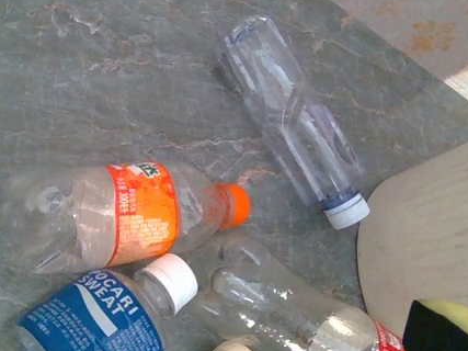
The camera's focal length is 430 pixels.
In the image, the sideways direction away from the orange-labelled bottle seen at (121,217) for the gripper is right.
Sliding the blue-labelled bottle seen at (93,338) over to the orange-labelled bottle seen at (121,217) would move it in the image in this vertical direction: up.
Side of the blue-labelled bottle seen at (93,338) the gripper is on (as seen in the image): right
